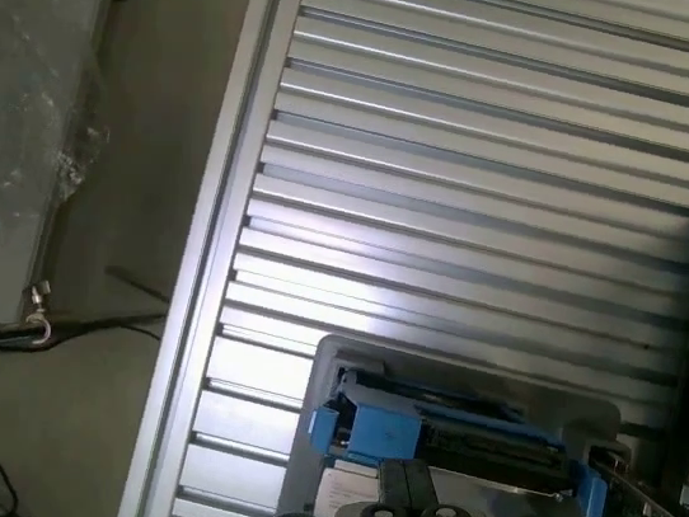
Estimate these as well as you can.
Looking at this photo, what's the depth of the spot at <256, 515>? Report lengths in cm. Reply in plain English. From the lens, the spot at <256, 515> is about 34.6 cm away.
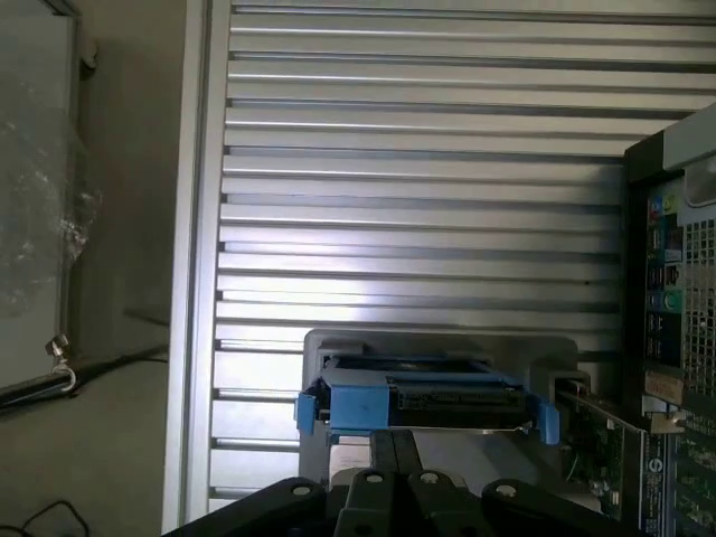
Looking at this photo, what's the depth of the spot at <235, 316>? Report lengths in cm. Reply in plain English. From the lens, the spot at <235, 316> is about 35.7 cm away.
